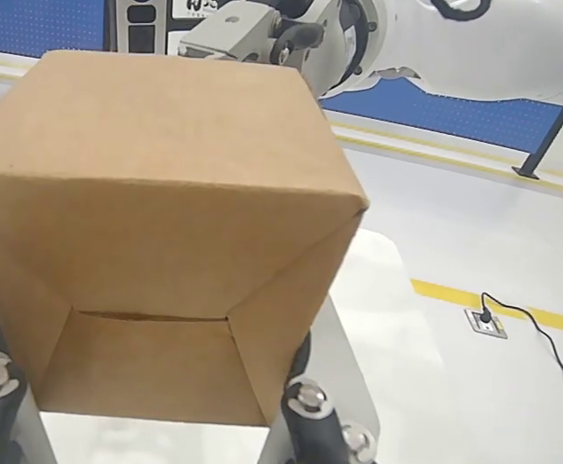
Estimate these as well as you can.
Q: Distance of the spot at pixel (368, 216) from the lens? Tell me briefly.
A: The camera is 227.6 cm from the spot at pixel (368, 216).
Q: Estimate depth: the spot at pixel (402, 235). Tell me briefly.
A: I'd estimate 218.1 cm.
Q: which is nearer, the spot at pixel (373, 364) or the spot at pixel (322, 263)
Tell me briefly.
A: Should be the spot at pixel (322, 263).
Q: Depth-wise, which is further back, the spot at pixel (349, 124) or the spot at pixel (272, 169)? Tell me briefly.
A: The spot at pixel (349, 124), by depth.
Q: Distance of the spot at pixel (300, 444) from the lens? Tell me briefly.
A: 8.3 cm.
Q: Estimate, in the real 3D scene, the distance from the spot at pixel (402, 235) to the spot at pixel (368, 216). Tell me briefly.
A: My estimate is 18.5 cm.
